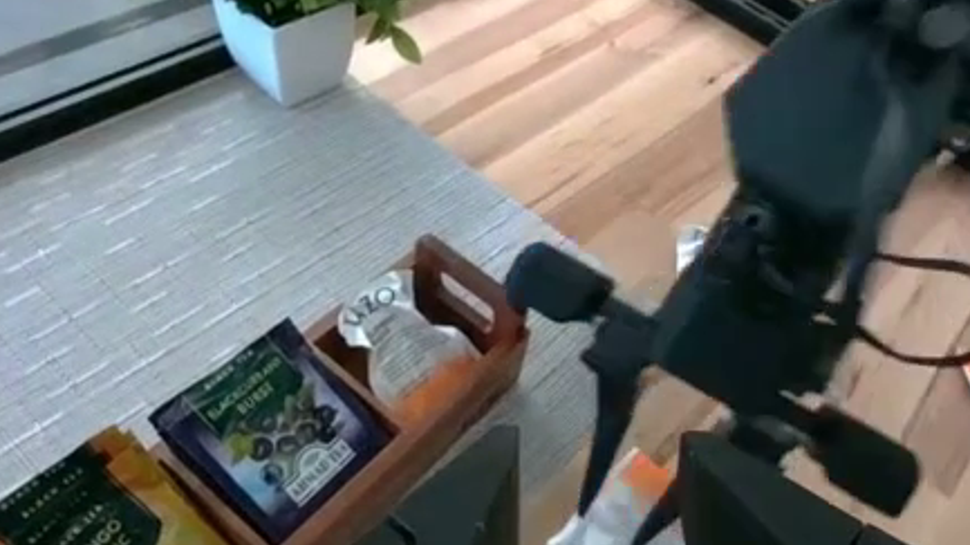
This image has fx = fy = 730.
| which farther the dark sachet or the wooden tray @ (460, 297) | The wooden tray |
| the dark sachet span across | 6.7 centimeters |
